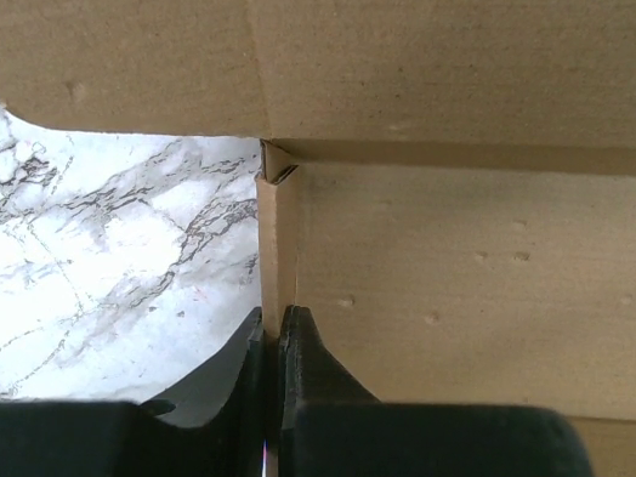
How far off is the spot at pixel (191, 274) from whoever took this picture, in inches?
roughly 6.9 in
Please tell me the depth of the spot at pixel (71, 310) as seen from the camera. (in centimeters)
roughly 17.4 cm
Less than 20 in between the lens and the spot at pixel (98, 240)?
yes
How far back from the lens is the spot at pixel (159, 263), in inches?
roughly 6.9 in
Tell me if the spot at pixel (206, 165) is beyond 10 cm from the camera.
yes
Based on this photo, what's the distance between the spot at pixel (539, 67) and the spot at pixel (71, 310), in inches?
roughly 6.7 in
